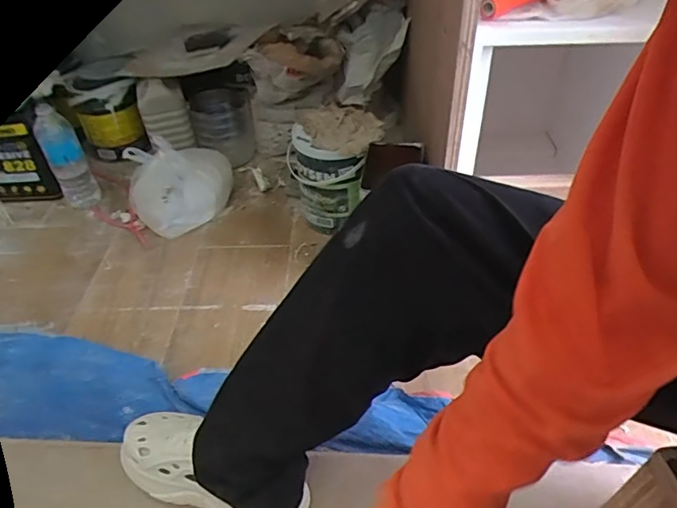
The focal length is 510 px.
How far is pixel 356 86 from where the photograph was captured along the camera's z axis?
4.125ft

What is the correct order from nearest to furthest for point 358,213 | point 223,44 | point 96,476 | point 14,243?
point 358,213, point 96,476, point 14,243, point 223,44

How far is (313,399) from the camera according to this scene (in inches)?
21.41

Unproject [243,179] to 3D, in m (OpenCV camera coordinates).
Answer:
(-0.249, -0.195, 1.327)

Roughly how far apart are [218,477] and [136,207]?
77.8 centimetres

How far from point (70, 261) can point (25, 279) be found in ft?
0.324

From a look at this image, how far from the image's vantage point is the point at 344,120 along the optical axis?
102.8cm

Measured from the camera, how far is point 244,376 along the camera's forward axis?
0.601 meters

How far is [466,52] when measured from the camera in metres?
0.626

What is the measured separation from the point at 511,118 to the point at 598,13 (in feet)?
1.673

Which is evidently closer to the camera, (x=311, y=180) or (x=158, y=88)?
(x=311, y=180)

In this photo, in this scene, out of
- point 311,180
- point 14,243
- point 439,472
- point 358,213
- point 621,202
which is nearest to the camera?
point 621,202

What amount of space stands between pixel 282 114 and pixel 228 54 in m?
0.222

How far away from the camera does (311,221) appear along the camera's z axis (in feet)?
3.724

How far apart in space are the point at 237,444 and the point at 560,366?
0.410 metres

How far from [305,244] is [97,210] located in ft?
1.801

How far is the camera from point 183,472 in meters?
0.647

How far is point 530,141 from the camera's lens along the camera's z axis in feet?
4.270

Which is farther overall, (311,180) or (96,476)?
(311,180)

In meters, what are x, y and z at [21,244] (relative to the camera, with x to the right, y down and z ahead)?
(-0.731, -0.023, 1.171)

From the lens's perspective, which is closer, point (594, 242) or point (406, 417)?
point (594, 242)

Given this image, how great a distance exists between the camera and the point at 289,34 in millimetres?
1241

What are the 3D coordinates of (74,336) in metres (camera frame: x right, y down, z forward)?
(-0.499, 0.155, 0.956)
